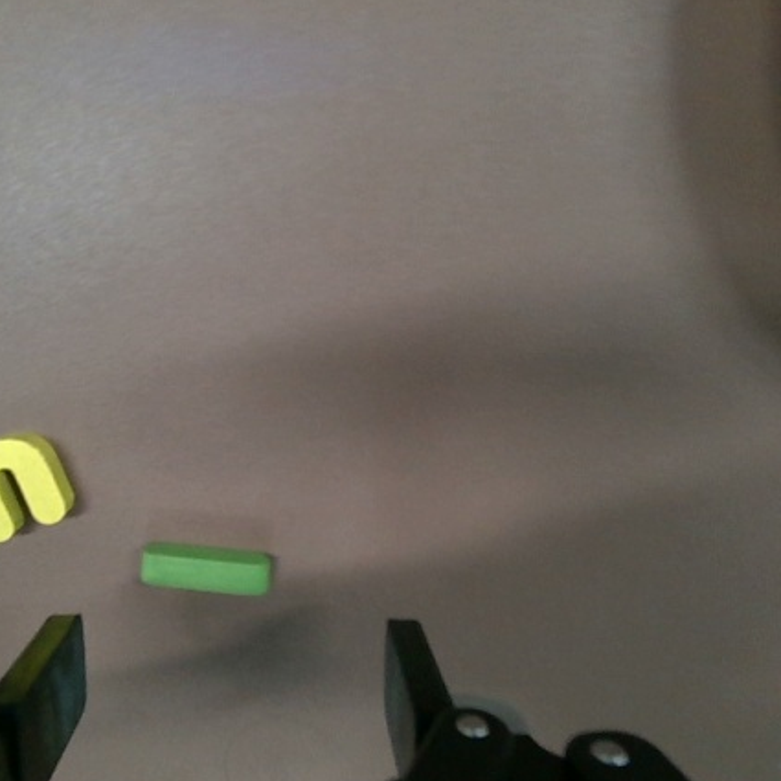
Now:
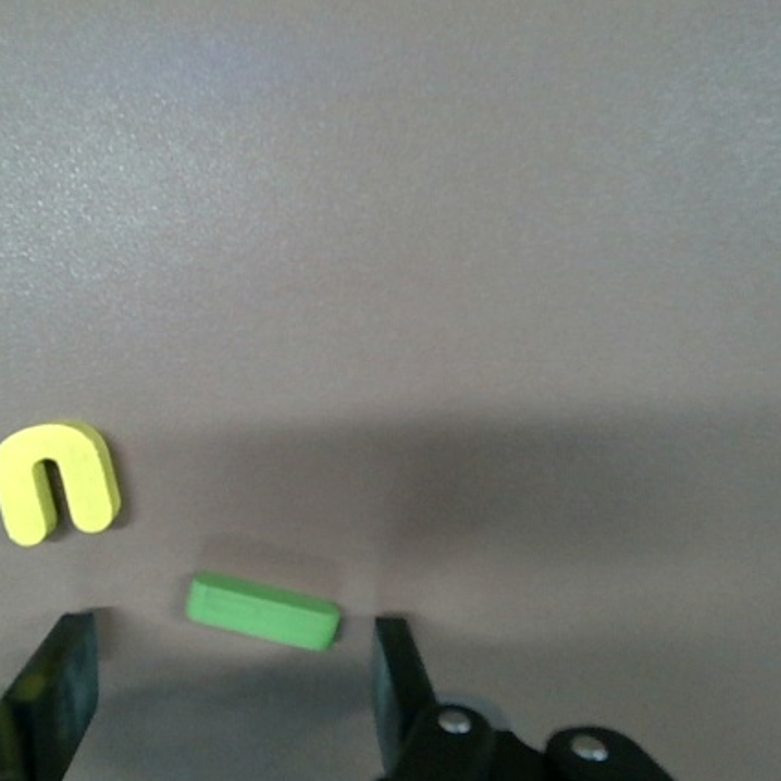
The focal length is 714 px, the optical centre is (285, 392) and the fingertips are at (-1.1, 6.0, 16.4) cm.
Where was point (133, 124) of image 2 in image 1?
[27, 169]
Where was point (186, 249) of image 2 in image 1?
[90, 272]
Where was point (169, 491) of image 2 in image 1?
[112, 480]
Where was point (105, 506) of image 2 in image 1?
[58, 501]
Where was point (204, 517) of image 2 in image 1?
[146, 496]
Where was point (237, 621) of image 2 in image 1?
[184, 580]
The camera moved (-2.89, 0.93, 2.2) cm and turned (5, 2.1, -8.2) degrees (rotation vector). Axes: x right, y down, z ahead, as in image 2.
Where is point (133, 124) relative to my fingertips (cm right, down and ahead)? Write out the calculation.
Match in image 1: (27, 169)
Lens distortion: small
Without the rotation = (27, 169) rotated by (-5, -2.1, 8.2) degrees = (34, 198)
Disparity in x = 34 - 133 = -99 px
Pixels from centre = 34 - 285 = -251 px
Depth = (focal length × move right - pixels from centre × move ahead) / disparity = (714 × (-2.89) - (-251) × 2.2) / (-99) = (-2063.46 - (-552.2)) / (-99) = -1511.26 / (-99) = 15.3 cm
Right of the camera = (x - centre x) × depth / focal length = (133 - 285) × 15.3 / 714 = -3.3 cm
Down from the camera = (y - centre y) × depth / focal length = (124 - 392) × 15.3 / 714 = -5.7 cm
Offset = (right, down, depth) - fingertips = (-3.3, -5.7, 15.3) - (-1.1, 6.0, 16.4) = (-2.2, -11.7, -1.1) cm
Is that point where the fingertips would close? no
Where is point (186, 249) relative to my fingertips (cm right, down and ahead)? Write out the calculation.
Match in image 1: (90, 272)
Lens distortion: small
Without the rotation = (90, 272) rotated by (-5, -2.1, 8.2) degrees = (79, 306)
Disparity in x = 79 - 186 = -107 px
Pixels from centre = 79 - 285 = -206 px
Depth = (focal length × move right - pixels from centre × move ahead) / disparity = (714 × (-2.89) - (-206) × 2.2) / (-107) = (-2063.46 - (-453.2)) / (-107) = -1610.26 / (-107) = 15.0 cm
Right of the camera = (x - centre x) × depth / focal length = (186 - 285) × 15.0 / 714 = -2.1 cm
Down from the camera = (y - centre y) × depth / focal length = (249 - 392) × 15.0 / 714 = -3.0 cm
Offset = (right, down, depth) - fingertips = (-2.1, -3.0, 15.0) - (-1.1, 6.0, 16.4) = (-1.0, -9.0, -1.4) cm
Is that point where the fingertips would close? no
